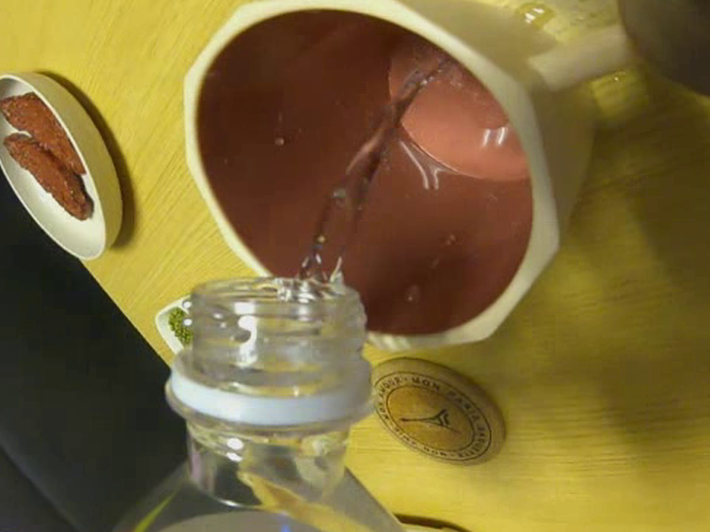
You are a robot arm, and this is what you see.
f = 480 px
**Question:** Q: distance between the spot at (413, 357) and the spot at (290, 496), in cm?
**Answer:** ~21.2 centimetres

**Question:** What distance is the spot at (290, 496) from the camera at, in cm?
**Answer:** Close to 7.6 centimetres.

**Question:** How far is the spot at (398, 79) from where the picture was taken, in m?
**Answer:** I'd say 0.172 metres.

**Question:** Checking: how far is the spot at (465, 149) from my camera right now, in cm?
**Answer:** 17.7 centimetres or so.

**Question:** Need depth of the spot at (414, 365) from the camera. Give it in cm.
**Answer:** That's 28.1 centimetres.

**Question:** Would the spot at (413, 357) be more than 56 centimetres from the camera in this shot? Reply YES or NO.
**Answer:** NO

